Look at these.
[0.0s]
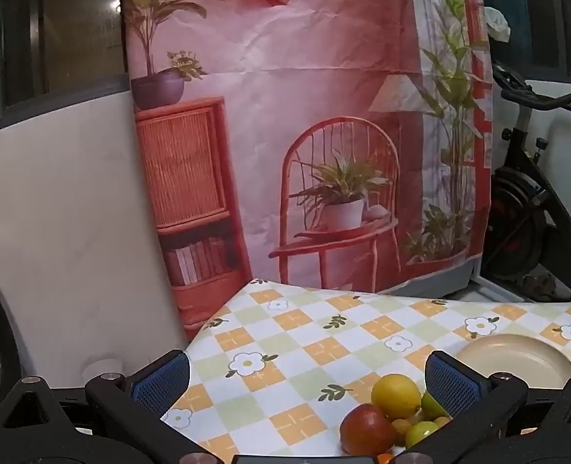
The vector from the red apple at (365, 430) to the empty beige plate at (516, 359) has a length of 28.7 cm.
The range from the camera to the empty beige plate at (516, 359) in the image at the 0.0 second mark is 44.7 cm.
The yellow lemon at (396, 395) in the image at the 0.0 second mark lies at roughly 38.3 cm from the camera.
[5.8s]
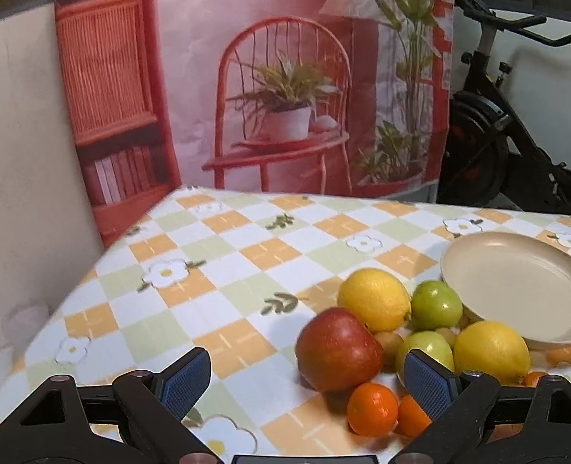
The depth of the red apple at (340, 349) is 23.0 cm.
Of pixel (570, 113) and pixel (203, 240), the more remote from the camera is pixel (570, 113).
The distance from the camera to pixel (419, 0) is 99.8 cm.
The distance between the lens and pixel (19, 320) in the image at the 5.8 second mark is 96.1 cm.
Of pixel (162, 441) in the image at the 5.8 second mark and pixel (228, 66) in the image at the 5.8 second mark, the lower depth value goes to pixel (162, 441) in the image at the 5.8 second mark.
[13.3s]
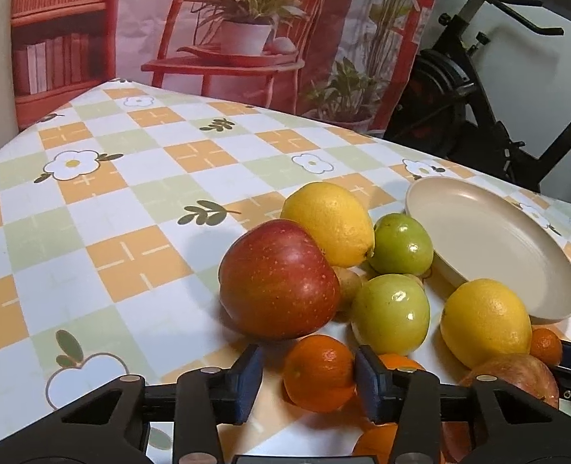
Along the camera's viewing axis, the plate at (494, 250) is 32.1 cm out.
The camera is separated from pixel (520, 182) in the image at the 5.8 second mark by 120.8 cm.
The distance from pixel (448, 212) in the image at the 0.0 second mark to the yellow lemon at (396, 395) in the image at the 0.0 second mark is 105.1 cm.
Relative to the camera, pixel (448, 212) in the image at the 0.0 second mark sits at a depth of 128.0 cm.
